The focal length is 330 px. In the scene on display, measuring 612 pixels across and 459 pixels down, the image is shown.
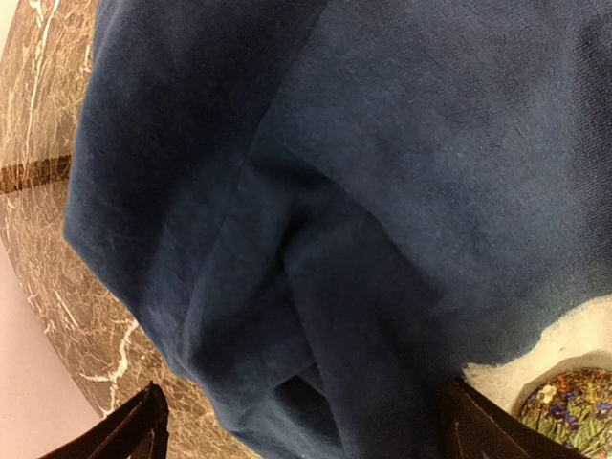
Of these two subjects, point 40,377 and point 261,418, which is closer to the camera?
point 261,418

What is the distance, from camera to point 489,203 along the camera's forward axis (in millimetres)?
69

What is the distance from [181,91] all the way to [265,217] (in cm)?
4.1

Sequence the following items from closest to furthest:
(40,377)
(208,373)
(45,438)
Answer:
(208,373) < (45,438) < (40,377)

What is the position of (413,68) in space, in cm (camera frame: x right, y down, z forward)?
(2.7, -3.8, 6.7)

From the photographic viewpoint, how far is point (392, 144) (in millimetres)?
76

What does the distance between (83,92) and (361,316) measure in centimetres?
17.0

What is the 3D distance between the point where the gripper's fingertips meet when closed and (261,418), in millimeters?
30

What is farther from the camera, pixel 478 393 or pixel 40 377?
pixel 40 377

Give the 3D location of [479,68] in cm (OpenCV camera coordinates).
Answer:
(4.1, -3.7, 6.1)

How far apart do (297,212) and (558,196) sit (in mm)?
69

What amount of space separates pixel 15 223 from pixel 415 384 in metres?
0.355

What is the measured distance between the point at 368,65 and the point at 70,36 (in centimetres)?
17.7

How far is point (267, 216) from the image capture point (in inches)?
3.58

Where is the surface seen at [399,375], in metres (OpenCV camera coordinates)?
(0.029, 0.041, 0.084)

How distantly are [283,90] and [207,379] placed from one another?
0.095 metres

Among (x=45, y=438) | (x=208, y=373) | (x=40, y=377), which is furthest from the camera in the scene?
(x=40, y=377)

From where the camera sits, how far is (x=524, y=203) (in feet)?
0.214

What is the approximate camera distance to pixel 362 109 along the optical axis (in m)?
0.076

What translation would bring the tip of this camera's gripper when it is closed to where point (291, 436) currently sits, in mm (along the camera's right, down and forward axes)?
(-5, 24, 15)

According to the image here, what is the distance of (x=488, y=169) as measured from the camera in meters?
0.067

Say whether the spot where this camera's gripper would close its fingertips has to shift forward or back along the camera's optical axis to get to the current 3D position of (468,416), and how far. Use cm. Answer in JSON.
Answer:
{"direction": "back", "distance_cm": 2.0}

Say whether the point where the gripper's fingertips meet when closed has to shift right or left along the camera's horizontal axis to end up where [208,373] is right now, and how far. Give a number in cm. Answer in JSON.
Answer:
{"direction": "left", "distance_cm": 3.3}

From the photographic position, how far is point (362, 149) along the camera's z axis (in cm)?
8.0

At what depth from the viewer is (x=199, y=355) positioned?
0.331 ft

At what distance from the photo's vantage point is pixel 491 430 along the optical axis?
0.061 metres

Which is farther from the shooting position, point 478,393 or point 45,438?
point 45,438
